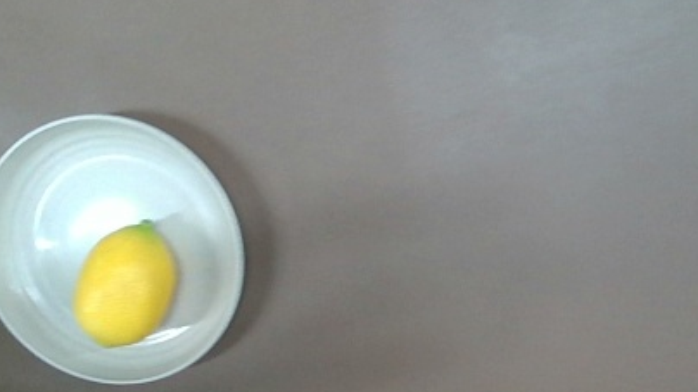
### What's the lemon's width?
(1) 1.7 centimetres (2) 3.7 centimetres (3) 7.9 centimetres
(3)

